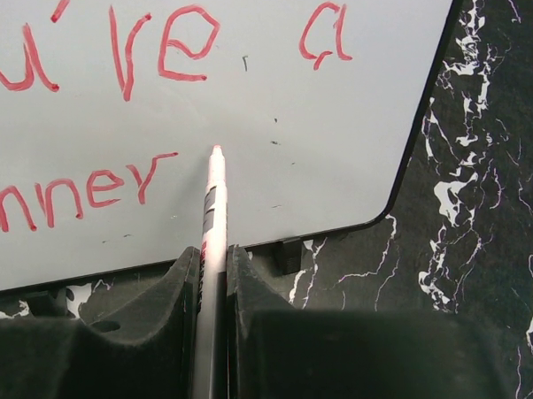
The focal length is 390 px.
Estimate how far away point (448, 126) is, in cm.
34.3
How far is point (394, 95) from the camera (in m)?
0.20
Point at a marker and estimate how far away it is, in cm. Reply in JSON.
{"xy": [211, 383], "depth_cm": 9.3}
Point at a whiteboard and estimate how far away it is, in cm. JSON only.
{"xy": [16, 131], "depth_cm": 16.9}
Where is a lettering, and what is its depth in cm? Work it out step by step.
Location: (169, 42)
Edges: (162, 36), (210, 48)
Size in pixels = √((210 - 162)² + (48 - 36)²) = 49 px
True size ≈ 2.0 cm
Distance = focal length × true size / size in pixels = 390 × 2.0 / 49 = 15.9 cm
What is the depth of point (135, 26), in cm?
15.2
